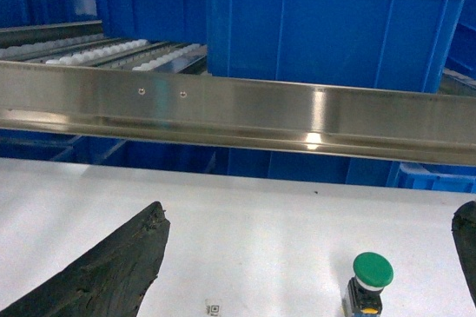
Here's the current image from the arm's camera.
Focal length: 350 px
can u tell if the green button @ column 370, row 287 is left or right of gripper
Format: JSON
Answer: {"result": "right"}
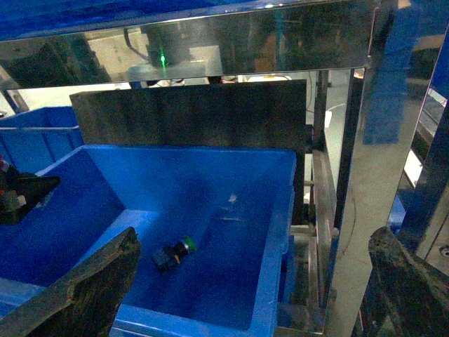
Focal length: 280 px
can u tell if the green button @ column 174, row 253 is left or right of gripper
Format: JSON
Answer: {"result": "left"}
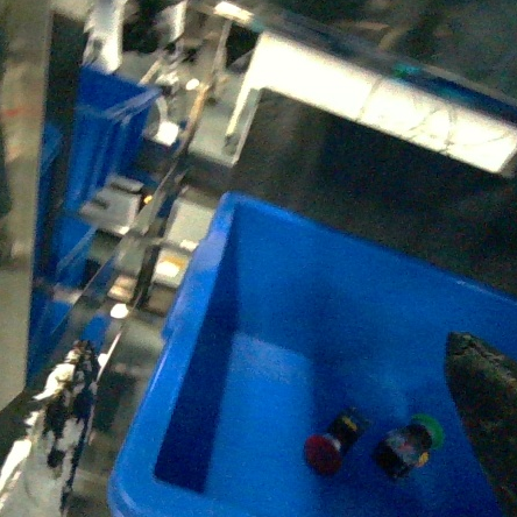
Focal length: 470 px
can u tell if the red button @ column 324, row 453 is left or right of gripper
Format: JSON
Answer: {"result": "right"}
